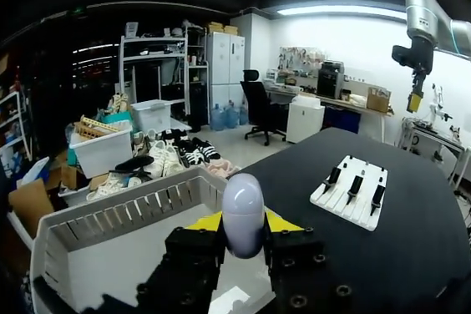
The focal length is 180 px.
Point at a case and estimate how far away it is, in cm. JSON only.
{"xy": [242, 207], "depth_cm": 9.3}
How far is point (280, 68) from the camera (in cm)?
373.9
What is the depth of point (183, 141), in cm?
103.4
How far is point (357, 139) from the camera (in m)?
0.73
